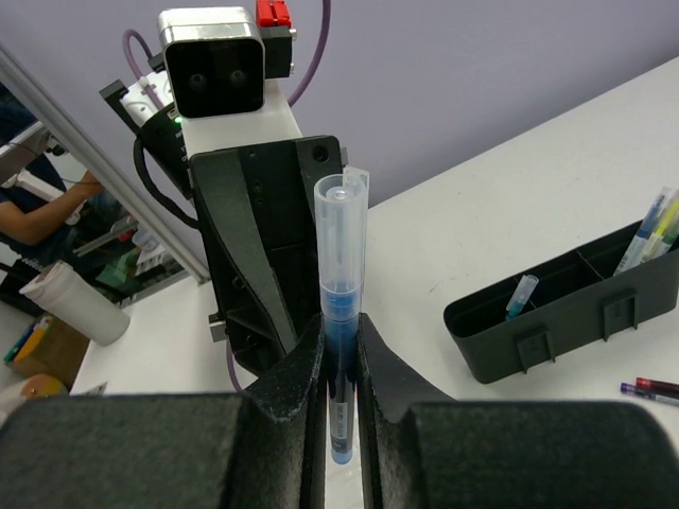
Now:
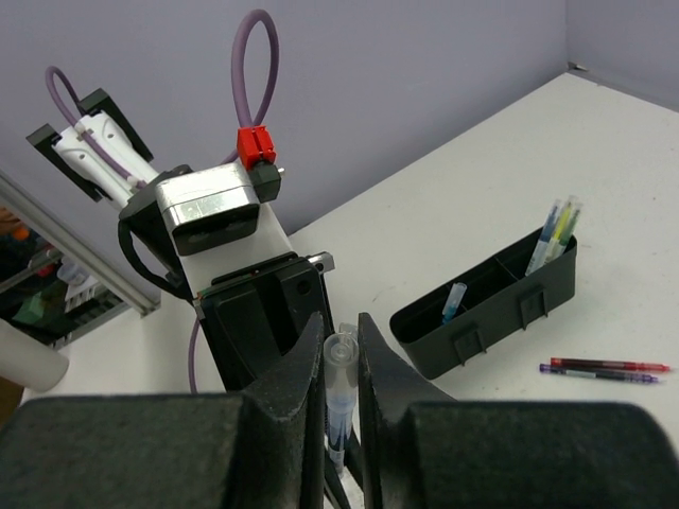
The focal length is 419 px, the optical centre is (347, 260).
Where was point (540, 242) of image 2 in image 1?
[637, 238]
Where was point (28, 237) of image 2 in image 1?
[113, 203]
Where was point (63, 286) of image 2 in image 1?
[138, 253]
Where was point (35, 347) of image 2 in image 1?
[101, 302]
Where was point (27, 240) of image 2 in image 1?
[113, 206]
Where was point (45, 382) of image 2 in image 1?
[108, 337]
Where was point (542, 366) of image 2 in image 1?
[625, 386]
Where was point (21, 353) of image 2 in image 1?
[88, 306]
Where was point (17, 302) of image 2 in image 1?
[101, 264]
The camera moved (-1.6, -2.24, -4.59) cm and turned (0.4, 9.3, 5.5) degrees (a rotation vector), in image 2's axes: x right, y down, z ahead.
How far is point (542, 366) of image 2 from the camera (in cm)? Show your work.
Same point in image 1: (625, 386)
Lens distortion: small
Corrected for the turn = (625, 386) rotated by (-0.4, -9.3, -5.5) degrees = (546, 356)
Disparity in y = 356 - 366 = -10 px
Pixels from centre = 356 - 260 = 96 px
Depth = (focal length * move down - pixels from centre * move ahead) / disparity = (419 * (-2.24) - 96 * (-4.59)) / (-10) = (-938.56 - (-440.64)) / (-10) = -497.92 / (-10) = 49.8 cm
